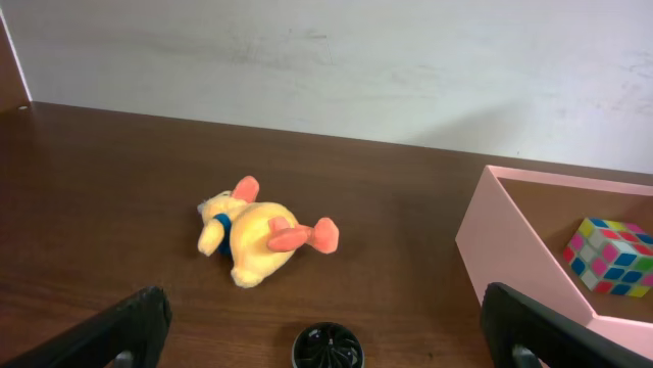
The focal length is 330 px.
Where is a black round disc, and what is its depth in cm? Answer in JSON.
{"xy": [328, 348], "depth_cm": 23.9}
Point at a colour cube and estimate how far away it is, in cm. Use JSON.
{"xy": [608, 250], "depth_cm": 32.8}
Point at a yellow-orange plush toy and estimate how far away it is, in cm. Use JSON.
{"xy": [255, 231], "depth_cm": 29.5}
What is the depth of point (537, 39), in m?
0.523
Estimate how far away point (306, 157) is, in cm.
53.9
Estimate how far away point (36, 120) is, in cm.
55.3
